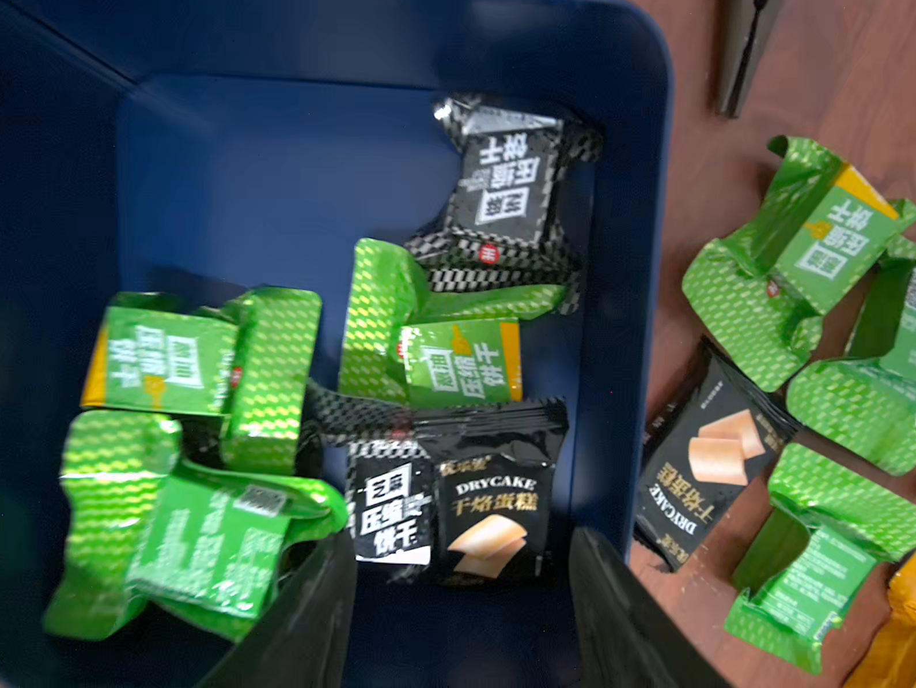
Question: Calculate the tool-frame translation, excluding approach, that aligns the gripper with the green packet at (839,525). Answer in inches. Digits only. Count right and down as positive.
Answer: [+6.1, +2.0]

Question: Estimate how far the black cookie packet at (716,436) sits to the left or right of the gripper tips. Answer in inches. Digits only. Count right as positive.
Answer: +3.9

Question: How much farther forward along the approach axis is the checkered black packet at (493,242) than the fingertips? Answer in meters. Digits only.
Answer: 0.074

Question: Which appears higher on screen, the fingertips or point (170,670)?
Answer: the fingertips

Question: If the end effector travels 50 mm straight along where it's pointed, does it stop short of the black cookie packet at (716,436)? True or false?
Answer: true

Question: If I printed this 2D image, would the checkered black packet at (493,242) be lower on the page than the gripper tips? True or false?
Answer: false

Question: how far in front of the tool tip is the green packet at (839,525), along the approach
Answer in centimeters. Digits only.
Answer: 5.1

